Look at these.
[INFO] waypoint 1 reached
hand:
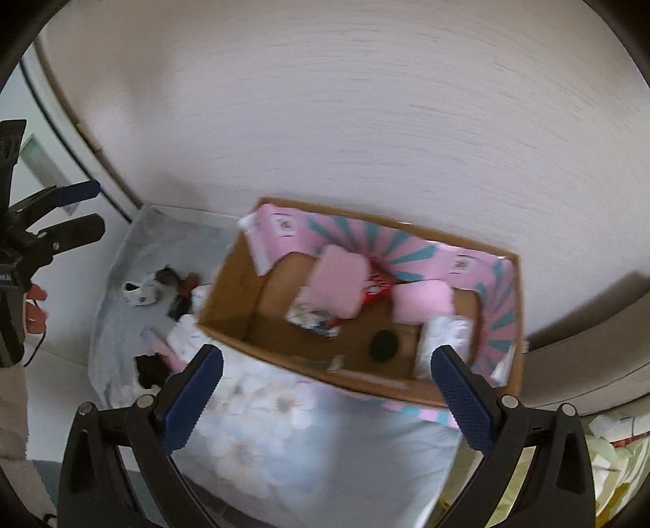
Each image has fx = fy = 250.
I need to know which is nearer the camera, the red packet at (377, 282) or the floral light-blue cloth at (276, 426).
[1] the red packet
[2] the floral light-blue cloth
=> [2] the floral light-blue cloth
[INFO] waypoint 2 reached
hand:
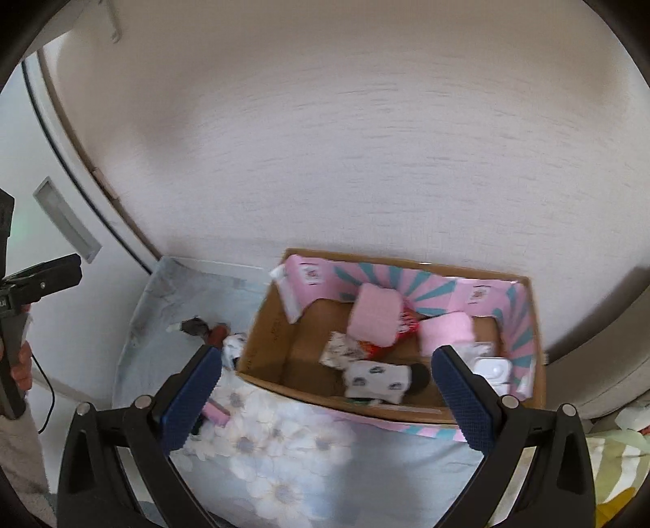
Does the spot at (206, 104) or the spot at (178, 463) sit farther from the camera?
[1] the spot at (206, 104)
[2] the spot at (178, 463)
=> [2] the spot at (178, 463)
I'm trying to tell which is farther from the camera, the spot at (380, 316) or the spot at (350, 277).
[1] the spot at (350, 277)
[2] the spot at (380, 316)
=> [1] the spot at (350, 277)
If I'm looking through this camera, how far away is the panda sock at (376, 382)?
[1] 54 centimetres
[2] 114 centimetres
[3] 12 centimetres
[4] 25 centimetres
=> [4] 25 centimetres
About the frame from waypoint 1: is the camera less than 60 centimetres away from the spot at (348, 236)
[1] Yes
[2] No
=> [1] Yes
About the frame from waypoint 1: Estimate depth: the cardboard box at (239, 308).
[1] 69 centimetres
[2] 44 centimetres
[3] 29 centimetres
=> [3] 29 centimetres
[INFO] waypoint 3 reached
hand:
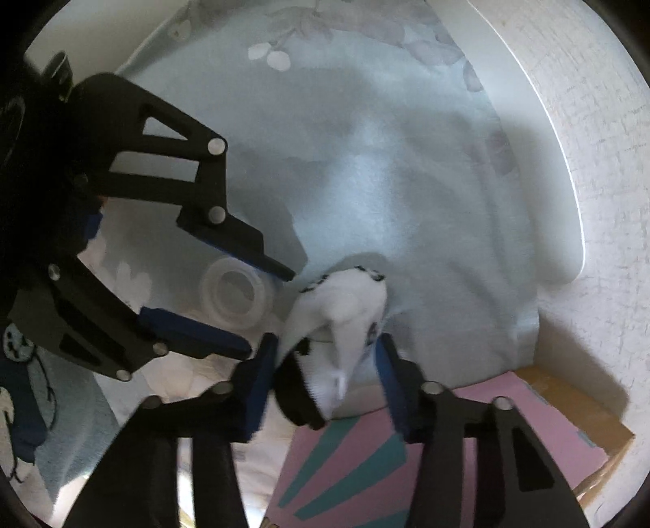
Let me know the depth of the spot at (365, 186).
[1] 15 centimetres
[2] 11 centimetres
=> [2] 11 centimetres
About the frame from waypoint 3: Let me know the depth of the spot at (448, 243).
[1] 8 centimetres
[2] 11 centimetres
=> [2] 11 centimetres
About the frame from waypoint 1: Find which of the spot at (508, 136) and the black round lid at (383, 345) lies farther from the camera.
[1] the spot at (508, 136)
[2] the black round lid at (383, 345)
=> [2] the black round lid at (383, 345)
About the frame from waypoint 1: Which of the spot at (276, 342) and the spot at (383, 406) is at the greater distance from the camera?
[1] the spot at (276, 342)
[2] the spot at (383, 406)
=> [1] the spot at (276, 342)
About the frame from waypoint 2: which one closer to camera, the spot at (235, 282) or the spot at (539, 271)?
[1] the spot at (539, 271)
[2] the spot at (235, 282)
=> [1] the spot at (539, 271)
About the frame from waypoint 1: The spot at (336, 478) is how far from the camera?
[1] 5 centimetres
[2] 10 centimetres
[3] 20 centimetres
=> [3] 20 centimetres
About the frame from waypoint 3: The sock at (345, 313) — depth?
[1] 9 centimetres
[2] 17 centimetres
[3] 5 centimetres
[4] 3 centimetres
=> [1] 9 centimetres
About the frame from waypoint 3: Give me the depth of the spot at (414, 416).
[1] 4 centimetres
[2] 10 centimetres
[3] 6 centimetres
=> [3] 6 centimetres
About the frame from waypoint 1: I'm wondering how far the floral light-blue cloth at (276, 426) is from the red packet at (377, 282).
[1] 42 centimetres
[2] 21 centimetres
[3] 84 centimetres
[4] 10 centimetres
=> [2] 21 centimetres
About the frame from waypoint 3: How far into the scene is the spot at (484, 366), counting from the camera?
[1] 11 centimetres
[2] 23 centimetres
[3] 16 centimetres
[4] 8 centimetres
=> [1] 11 centimetres
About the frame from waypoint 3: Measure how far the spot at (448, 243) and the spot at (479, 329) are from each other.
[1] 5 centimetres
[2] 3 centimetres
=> [1] 5 centimetres
